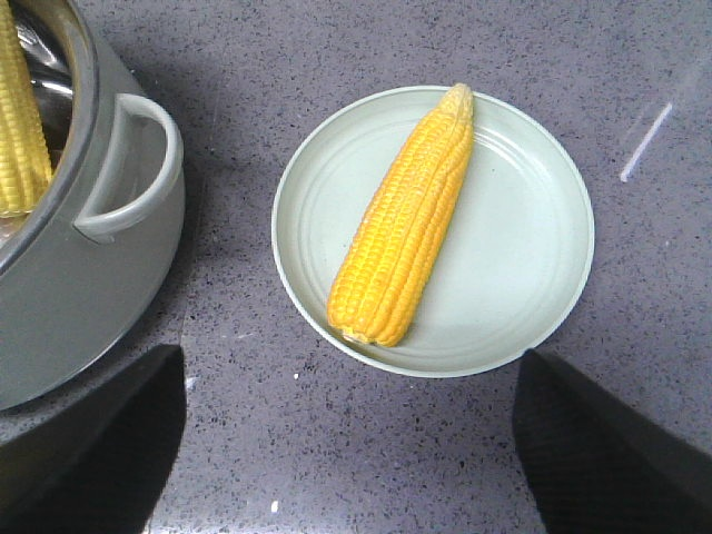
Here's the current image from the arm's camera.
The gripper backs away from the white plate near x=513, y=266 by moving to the left.
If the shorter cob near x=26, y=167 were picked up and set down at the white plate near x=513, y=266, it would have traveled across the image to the right.
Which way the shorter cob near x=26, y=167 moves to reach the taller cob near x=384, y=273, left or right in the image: right.
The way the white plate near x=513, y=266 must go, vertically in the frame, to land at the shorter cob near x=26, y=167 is up.
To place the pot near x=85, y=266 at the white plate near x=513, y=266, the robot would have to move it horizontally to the right in the image.
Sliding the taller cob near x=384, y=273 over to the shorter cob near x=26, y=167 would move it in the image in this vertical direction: up.
